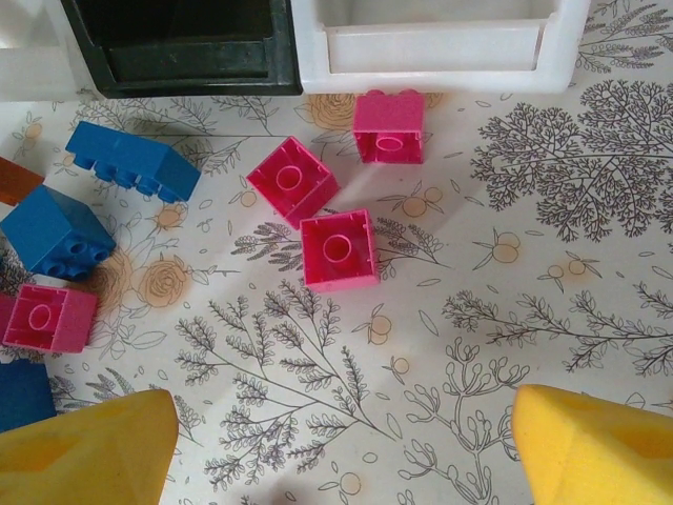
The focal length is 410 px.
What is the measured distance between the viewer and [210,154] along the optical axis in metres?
0.239

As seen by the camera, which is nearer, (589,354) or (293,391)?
(589,354)

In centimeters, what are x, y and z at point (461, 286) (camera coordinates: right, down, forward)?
(5.6, 1.6, 18.9)

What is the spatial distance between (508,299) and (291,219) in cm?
10.6

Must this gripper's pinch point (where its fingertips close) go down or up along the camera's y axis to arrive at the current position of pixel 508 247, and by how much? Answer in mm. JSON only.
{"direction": "up", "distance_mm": 38}

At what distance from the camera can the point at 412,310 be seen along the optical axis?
19.1 cm

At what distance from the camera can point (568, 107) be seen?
0.657 ft

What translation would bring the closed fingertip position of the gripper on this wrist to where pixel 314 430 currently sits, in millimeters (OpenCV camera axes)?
(-12, 46, 93)

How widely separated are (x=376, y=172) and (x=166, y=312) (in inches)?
5.27

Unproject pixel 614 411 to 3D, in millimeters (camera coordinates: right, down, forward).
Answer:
(51, 29, 75)

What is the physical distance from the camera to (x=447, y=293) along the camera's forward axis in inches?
7.47

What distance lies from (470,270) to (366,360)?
63 mm

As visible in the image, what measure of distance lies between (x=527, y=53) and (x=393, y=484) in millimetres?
192

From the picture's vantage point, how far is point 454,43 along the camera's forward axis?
17.7cm

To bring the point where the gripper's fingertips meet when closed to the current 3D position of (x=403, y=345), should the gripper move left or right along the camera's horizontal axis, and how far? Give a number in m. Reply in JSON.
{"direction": "right", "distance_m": 0.028}

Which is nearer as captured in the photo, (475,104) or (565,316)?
(565,316)

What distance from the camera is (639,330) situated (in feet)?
0.554

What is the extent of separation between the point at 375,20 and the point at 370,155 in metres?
0.086

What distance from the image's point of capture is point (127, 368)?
0.703ft

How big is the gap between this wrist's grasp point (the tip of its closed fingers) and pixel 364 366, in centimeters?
9.8

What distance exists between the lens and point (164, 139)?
0.817ft

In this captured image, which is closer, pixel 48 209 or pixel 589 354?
pixel 589 354

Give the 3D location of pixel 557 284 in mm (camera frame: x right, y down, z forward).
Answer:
(96, 14, 180)

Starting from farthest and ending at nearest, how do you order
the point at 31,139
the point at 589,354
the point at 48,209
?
1. the point at 31,139
2. the point at 48,209
3. the point at 589,354

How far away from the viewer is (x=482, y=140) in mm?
206

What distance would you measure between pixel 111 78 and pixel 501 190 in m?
0.213

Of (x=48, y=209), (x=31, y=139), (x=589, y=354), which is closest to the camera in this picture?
(x=589, y=354)
